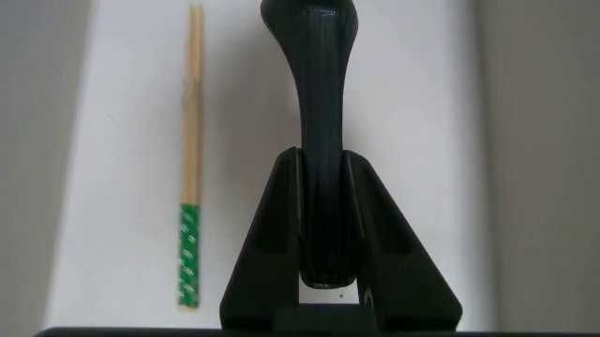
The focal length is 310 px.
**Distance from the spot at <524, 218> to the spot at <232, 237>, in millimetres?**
199 millimetres

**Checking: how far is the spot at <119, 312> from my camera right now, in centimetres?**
21.8 centimetres

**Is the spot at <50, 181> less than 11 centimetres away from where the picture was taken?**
No

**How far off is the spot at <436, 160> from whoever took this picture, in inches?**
9.5 inches

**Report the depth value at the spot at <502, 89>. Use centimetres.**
21.9 centimetres

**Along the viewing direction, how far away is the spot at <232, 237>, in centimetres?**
22.8 centimetres

